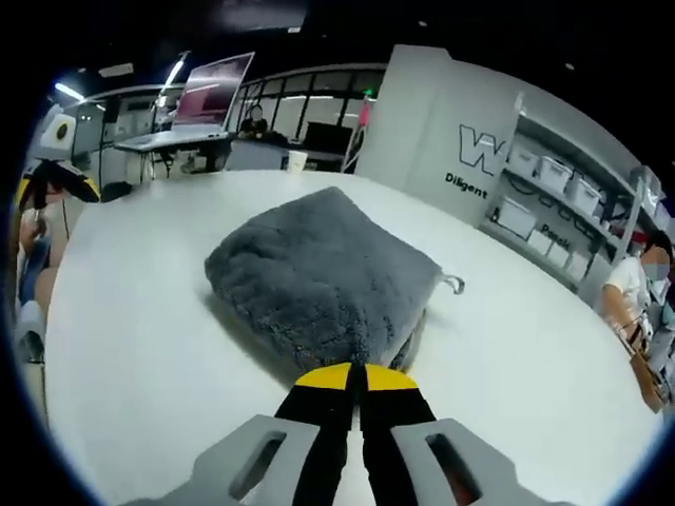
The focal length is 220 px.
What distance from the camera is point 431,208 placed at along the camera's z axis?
0.917 m

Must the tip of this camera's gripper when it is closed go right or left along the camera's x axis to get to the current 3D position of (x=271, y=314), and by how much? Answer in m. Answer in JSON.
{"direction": "left", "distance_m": 0.063}

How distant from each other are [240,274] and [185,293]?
0.086m

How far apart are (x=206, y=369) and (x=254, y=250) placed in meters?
0.101

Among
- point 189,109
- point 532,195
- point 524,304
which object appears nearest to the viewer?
point 524,304

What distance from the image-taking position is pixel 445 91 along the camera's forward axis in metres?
1.873

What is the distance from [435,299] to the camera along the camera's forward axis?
28.7cm

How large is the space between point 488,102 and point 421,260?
2817 millimetres

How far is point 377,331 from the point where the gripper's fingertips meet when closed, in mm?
15

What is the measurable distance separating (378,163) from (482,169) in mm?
1271

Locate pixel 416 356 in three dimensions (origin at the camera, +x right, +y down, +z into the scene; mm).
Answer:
(63, 89, 191)

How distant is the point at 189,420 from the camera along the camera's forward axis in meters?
0.086

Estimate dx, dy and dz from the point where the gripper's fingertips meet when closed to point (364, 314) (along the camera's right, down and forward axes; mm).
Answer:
(-2, -23, 9)

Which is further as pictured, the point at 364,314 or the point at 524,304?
the point at 524,304

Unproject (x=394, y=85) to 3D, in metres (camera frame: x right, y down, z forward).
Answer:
(0.572, -2.201, 2.090)

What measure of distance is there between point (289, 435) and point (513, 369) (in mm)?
271

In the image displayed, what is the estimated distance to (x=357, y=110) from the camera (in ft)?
10.281

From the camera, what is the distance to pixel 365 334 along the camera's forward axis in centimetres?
12.7

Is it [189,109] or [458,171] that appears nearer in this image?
[189,109]

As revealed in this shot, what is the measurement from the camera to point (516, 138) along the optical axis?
1638 millimetres

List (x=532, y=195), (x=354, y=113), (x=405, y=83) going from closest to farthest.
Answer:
(x=532, y=195) < (x=405, y=83) < (x=354, y=113)

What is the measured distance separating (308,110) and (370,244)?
15.234ft

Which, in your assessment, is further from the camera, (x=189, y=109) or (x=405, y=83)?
(x=405, y=83)

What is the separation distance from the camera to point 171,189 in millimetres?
393

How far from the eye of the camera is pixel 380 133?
2.409 m

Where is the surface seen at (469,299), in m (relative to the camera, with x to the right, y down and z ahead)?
(0.191, 0.059, 0.313)

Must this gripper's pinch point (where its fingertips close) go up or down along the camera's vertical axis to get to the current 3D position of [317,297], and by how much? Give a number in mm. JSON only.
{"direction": "up", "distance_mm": 32}
